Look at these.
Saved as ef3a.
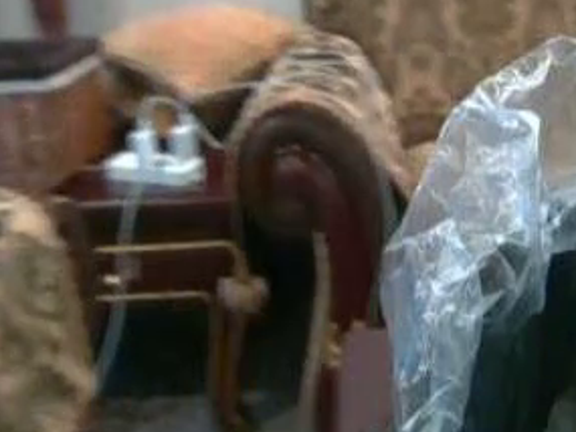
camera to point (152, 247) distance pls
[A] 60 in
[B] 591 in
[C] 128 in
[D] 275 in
A
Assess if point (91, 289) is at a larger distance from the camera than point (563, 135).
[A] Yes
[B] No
A
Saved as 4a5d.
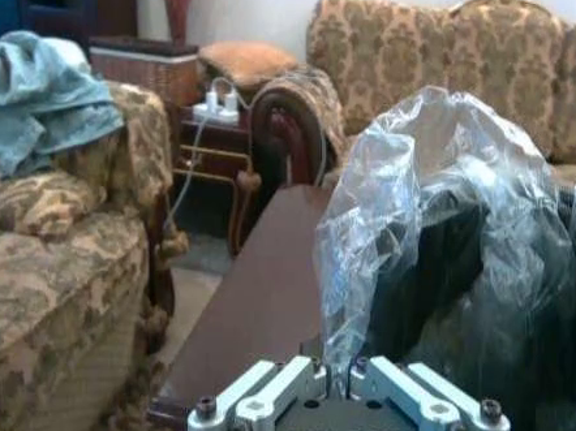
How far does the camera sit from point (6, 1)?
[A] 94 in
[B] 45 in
A
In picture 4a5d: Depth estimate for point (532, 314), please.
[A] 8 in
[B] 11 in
A
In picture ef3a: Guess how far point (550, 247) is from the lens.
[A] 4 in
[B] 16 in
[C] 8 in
C
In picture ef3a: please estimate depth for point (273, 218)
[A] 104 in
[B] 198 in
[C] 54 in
C
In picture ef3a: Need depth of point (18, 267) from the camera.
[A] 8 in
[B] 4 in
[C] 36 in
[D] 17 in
C
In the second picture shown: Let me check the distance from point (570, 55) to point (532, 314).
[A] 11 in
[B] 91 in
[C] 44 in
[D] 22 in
B
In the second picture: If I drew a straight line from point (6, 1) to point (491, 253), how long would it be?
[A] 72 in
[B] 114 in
B
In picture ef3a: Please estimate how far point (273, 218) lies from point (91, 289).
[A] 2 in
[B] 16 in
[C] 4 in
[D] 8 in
B
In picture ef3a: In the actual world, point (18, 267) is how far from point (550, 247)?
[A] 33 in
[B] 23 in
A
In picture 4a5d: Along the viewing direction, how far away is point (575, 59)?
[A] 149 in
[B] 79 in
B
